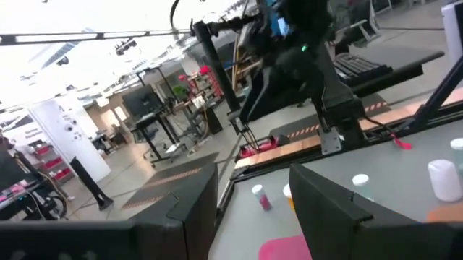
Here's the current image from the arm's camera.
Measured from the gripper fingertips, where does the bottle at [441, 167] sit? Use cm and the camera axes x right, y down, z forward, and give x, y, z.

(30.9, 3.5, 24.6)

